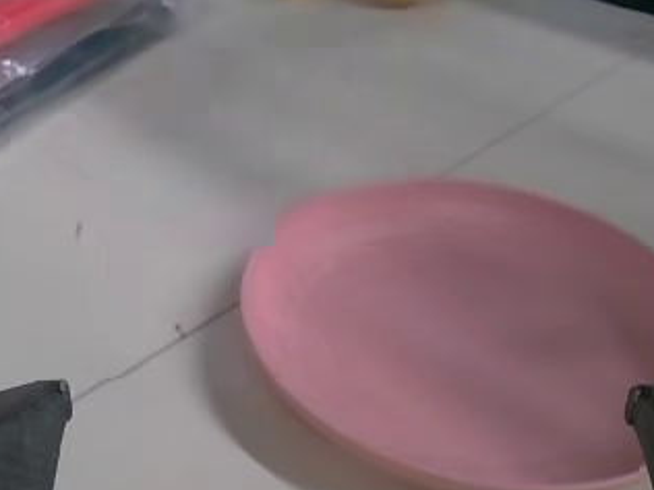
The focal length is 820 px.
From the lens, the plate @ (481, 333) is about 0.351 meters away.
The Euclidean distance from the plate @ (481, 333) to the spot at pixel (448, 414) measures 0.054 meters.
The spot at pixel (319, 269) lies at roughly 0.370 meters from the camera.
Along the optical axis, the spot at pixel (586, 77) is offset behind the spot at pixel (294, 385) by 0.288 meters.
